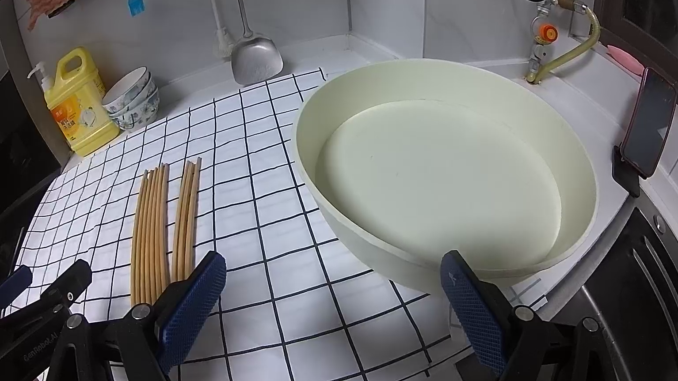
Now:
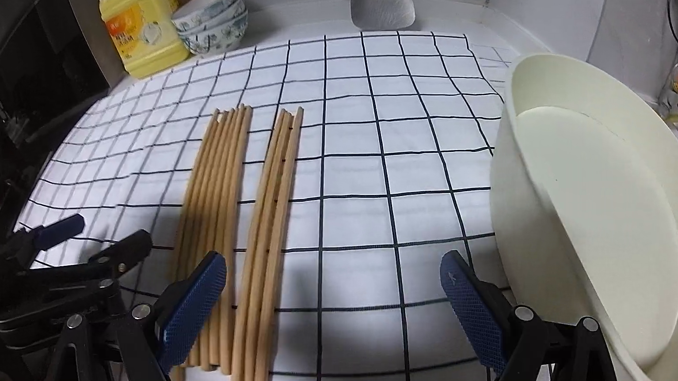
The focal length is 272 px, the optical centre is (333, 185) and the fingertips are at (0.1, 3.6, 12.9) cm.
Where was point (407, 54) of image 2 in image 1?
[273, 98]
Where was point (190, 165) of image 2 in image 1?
[134, 211]
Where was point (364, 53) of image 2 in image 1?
[242, 106]
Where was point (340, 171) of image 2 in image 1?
[225, 192]
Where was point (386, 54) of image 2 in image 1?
[258, 102]
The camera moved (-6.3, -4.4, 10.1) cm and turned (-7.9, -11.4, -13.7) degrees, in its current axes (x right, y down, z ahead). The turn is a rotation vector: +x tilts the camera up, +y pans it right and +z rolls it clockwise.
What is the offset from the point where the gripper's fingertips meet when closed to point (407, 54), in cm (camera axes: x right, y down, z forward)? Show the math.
Same point in image 1: (273, 98)
Lens distortion: too large to triangulate
Depth by eye: about 29.1 cm
Right of the camera: about 8.9 cm
Down from the camera: about -15.7 cm
From the fingertips = (right, down, depth) - fingertips = (8.9, -15.7, 29.1) - (0.1, 3.6, 12.9) = (8.8, -19.3, 16.2) cm
Is that point where the fingertips would close? no
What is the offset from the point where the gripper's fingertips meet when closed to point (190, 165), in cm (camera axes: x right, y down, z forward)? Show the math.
Same point in image 1: (134, 211)
Lens distortion: too large to triangulate
Depth by eye: about 22.3 cm
Right of the camera: about -13.0 cm
Down from the camera: about -1.9 cm
From the fingertips = (right, down, depth) - fingertips = (-13.0, -1.9, 22.3) - (0.1, 3.6, 12.9) = (-13.1, -5.5, 9.4) cm
Is that point where the fingertips would close? no
